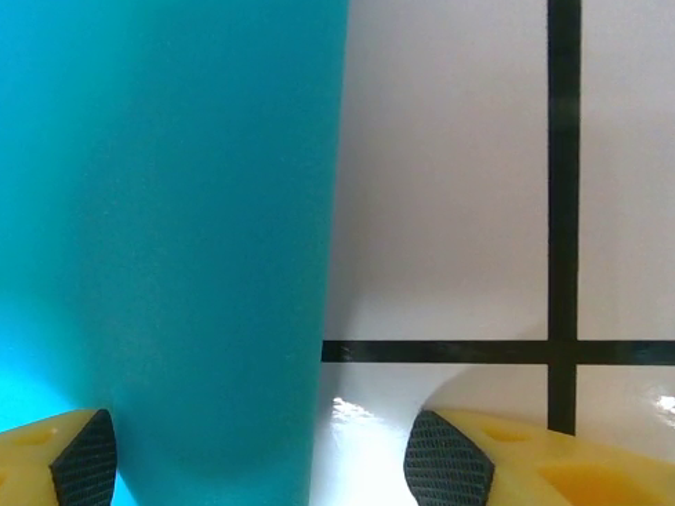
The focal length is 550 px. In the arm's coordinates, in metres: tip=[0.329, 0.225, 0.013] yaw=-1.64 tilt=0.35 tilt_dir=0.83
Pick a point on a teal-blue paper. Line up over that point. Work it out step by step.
Teal-blue paper: pixel (109, 72)
Where the gripper would land: (269, 434)
Gap right in the image: about -0.023 m
Gap up in the image: about 0.060 m
Image right, in the arm's axes = (cos(yaw), sin(yaw)) = (cos(-1.64), sin(-1.64)) = (-0.069, -0.998)
Image up, in the arm's axes = (-sin(yaw), cos(yaw)) = (0.998, -0.069)
Move = gap right * image right + gap up * image up = -0.023 * (-0.069, -0.998) + 0.060 * (0.998, -0.069) = (0.061, 0.019) m
Goal = tip + move = (0.329, 0.225) + (0.061, 0.019) = (0.390, 0.244) m
Distance to move = sqrt(0.061^2 + 0.019^2) = 0.064 m
Already lined up (within 0.02 m)? 0.064 >= 0.02, so no
